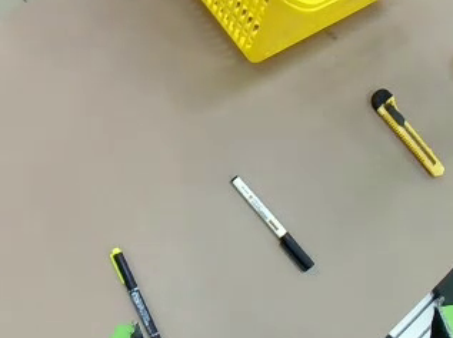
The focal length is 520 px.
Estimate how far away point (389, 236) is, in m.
0.639
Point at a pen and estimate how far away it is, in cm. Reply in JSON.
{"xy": [287, 241], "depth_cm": 58.8}
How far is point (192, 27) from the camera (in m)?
0.649
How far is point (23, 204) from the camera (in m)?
0.522
